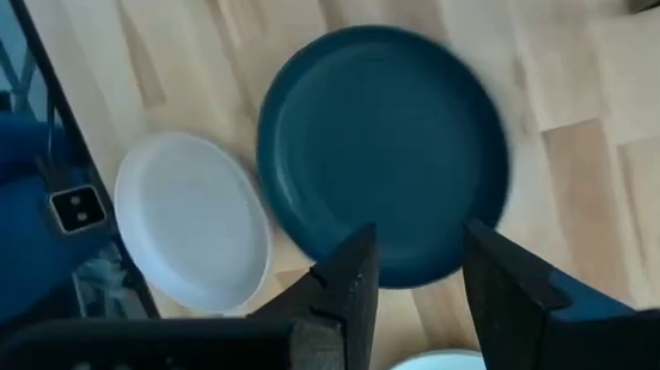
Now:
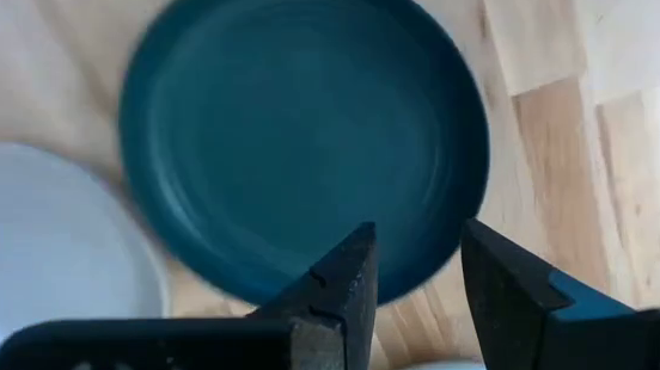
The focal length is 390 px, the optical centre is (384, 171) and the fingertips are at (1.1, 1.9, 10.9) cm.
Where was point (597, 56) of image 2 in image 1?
[620, 105]
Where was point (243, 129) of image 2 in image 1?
[337, 141]
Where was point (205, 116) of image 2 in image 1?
[312, 129]
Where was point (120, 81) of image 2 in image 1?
[262, 102]
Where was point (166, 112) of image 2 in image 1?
[288, 123]
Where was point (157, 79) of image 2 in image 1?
[285, 101]
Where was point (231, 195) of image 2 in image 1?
[324, 188]
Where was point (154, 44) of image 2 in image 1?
[286, 78]
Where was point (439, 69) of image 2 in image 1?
[472, 107]
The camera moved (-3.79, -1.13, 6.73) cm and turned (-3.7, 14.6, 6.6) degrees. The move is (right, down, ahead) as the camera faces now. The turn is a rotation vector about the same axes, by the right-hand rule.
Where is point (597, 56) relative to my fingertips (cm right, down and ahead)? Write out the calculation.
In image 1: (620, 105)
Lens distortion: small
Corrected for the turn = (620, 105) rotated by (3.7, -14.6, -6.6) degrees = (493, 68)
Shift in x = 493 - 597 = -104 px
Pixels from centre = 493 - 384 = 109 px
Depth = (focal length * move right - pixels from centre * move ahead) / shift = (390 * (-3.79) - 109 * 6.73) / (-104) = (-1478.1 - 733.57) / (-104) = -2211.67 / (-104) = 21.3 cm
Right of the camera = (x - centre x) * depth / focal length = (597 - 384) * 21.3 / 390 = 11.6 cm
Down from the camera = (y - centre y) * depth / focal length = (56 - 171) * 21.3 / 390 = -6.3 cm
From the fingertips = (right, down, depth) - fingertips = (11.6, -6.3, 21.3) - (1.1, 1.9, 10.9) = (10.5, -8.2, 10.4) cm
Between the fingers? no
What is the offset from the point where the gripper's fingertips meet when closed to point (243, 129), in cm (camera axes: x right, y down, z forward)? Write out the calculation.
In image 1: (337, 141)
Lens distortion: small
Corrected for the turn = (337, 141) rotated by (3.7, -14.6, -6.6) degrees = (225, 125)
Shift in x = 225 - 243 = -18 px
Pixels from centre = 225 - 384 = -159 px
Depth = (focal length * move right - pixels from centre * move ahead) / shift = (390 * (-3.79) - (-159) * 6.73) / (-18) = (-1478.1 - (-1070.07)) / (-18) = -408.03 / (-18) = 22.7 cm
Right of the camera = (x - centre x) * depth / focal length = (243 - 384) * 22.7 / 390 = -8.2 cm
Down from the camera = (y - centre y) * depth / focal length = (129 - 171) * 22.7 / 390 = -2.4 cm
From the fingertips = (right, down, depth) - fingertips = (-8.2, -2.4, 22.7) - (1.1, 1.9, 10.9) = (-9.3, -4.3, 11.8) cm
Between the fingers? no
